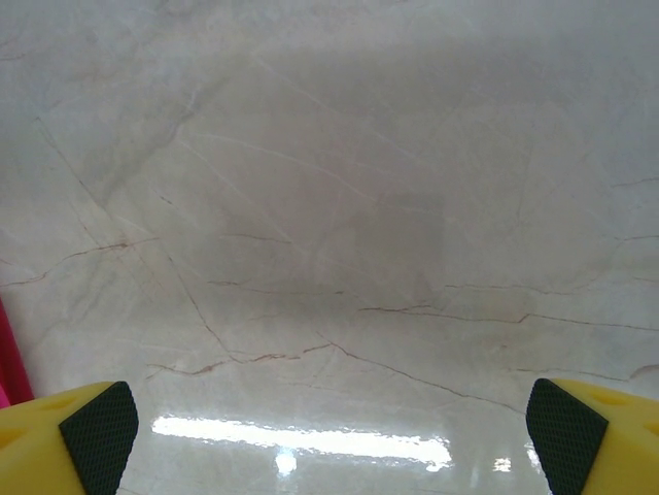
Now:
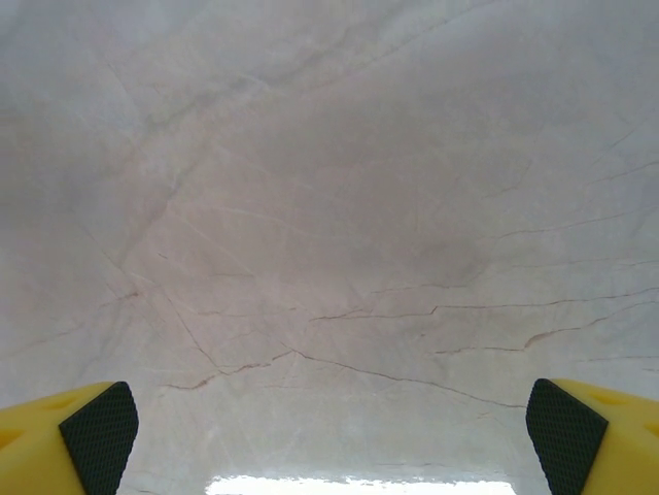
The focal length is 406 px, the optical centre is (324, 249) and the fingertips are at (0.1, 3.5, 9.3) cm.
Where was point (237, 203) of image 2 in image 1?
[278, 143]
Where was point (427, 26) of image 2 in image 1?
out of view
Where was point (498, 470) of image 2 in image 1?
out of view
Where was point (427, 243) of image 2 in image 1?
[530, 235]
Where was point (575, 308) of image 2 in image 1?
out of view
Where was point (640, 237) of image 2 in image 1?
out of view
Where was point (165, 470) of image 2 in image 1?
[149, 466]
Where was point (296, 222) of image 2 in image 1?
[357, 181]
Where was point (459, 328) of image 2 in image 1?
[552, 344]
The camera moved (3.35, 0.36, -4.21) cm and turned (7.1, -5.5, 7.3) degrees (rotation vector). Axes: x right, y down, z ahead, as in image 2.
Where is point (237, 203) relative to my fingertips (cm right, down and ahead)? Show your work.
Same point in image 1: (278, 143)
Lens distortion: small
With the camera's turn undone = (278, 143) rotated by (-7.1, 5.5, -7.3) degrees = (308, 200)
Shift in x = 308 - 237 = 71 px
Pixels from centre = 308 - 324 = -16 px
Depth = (focal length * move right - pixels from centre * move ahead) / shift = (406 * 3.35 - (-16) * (-4.21)) / 71 = (1360.1 - 67.36) / 71 = 1292.74 / 71 = 18.2 cm
Right of the camera = (x - centre x) * depth / focal length = (237 - 324) * 18.2 / 406 = -3.9 cm
Down from the camera = (y - centre y) * depth / focal length = (203 - 249) * 18.2 / 406 = -2.1 cm
From the fingertips = (right, down, depth) - fingertips = (-3.9, -2.1, 18.2) - (0.1, 3.5, 9.3) = (-4.0, -5.6, 8.9) cm
Between the fingers? no
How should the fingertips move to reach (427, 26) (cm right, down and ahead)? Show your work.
Same point in image 1: out of view, so can't triangulate
Depth by eye: about 16.1 cm
Right of the camera = (x - centre x) * depth / focal length = (427 - 324) * 16.1 / 406 = 4.1 cm
Down from the camera = (y - centre y) * depth / focal length = (26 - 249) * 16.1 / 406 = -8.8 cm
From the fingertips = (right, down, depth) - fingertips = (4.1, -8.8, 16.1) - (0.1, 3.5, 9.3) = (4.0, -12.3, 6.8) cm
Between the fingers? no
